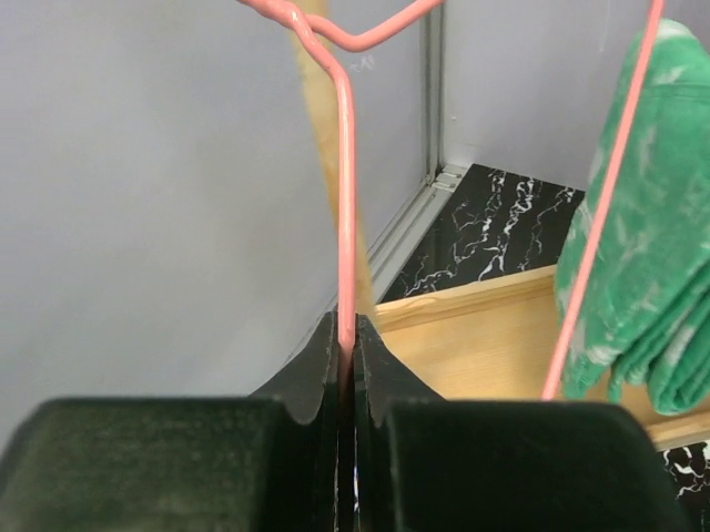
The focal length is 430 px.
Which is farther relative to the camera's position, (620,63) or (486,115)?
(486,115)

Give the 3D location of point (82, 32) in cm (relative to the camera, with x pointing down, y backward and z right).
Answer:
(-15.3, -27.5, -17.6)

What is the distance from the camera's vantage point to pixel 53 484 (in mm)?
29

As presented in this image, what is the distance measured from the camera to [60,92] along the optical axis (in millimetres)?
276

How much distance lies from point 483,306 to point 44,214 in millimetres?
498

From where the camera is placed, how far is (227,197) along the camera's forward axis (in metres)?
0.428

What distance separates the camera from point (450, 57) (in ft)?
2.230

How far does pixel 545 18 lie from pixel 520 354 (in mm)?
446

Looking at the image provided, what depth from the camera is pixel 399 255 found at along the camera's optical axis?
27.69 inches

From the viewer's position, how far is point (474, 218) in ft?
2.369

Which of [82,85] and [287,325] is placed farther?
[287,325]

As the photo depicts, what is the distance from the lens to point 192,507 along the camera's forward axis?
1.13 inches

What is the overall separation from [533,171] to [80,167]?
688mm

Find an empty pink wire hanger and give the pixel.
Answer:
(347, 200)

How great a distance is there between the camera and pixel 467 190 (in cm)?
77.0

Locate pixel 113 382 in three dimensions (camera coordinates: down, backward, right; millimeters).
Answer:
(102, -386, -219)

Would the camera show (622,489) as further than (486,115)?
No

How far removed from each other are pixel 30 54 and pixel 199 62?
123mm
